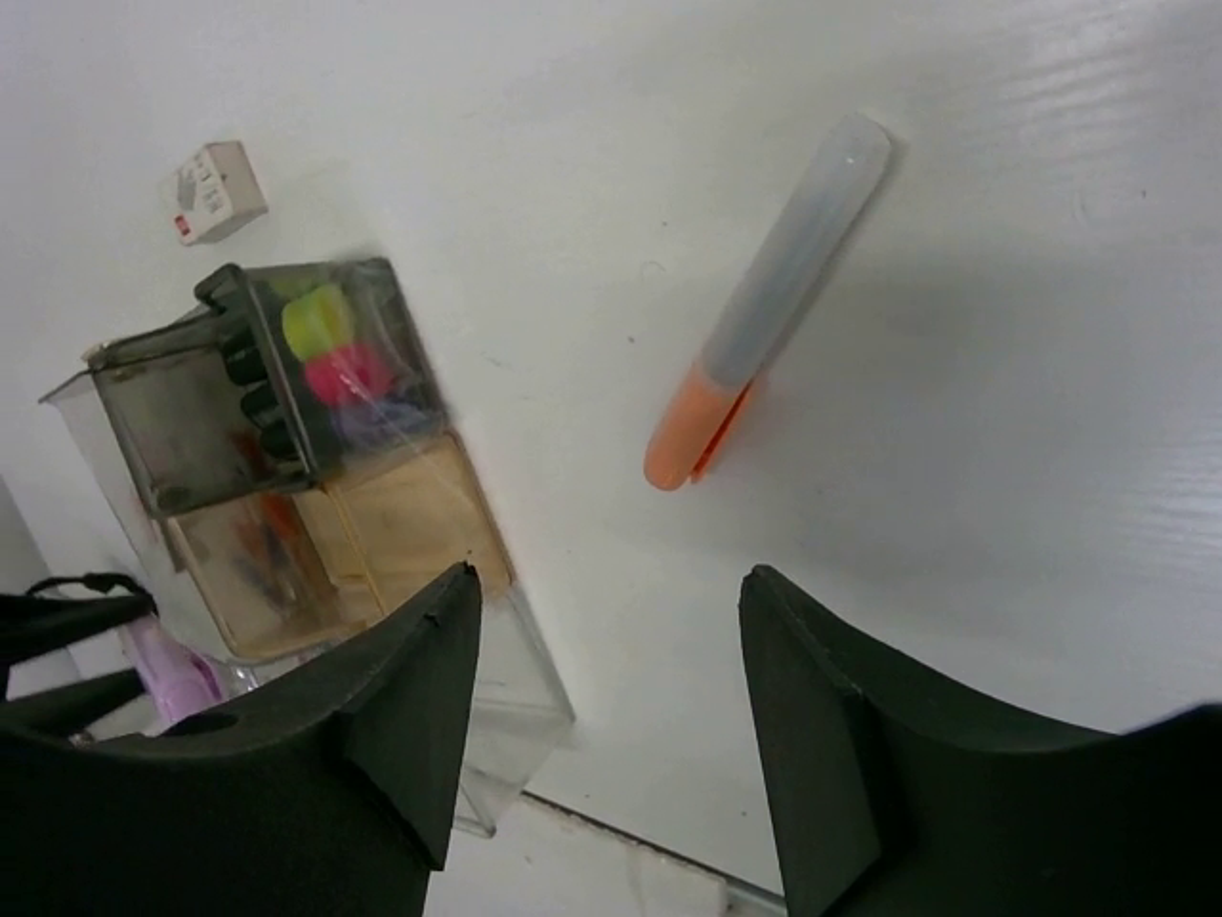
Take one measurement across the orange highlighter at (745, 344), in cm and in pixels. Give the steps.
Physical size ≈ 11.7 cm
Endpoints: (660, 488), (877, 122)
Apparent size = √((877 - 660)² + (488 - 122)²) = 425 px
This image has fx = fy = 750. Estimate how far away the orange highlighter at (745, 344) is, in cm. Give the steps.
Depth = focal length × physical size / apparent size = 750 × 11.7 / 425 = 20.6 cm
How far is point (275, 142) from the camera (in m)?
0.309
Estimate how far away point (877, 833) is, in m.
0.073
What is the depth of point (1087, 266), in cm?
16.7
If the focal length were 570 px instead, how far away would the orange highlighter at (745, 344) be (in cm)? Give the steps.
Depth = focal length × physical size / apparent size = 570 × 11.7 / 425 = 15.7 cm
